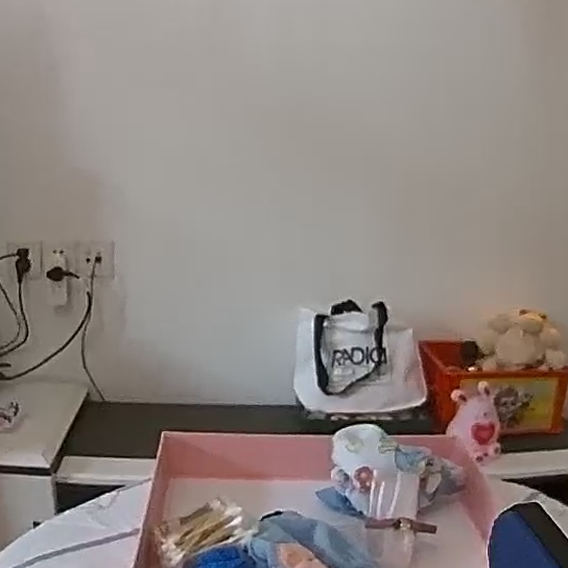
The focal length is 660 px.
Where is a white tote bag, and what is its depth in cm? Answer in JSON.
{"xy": [354, 362], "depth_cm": 172.7}
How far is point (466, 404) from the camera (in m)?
1.55
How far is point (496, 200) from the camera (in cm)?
174.7
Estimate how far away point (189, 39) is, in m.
1.78
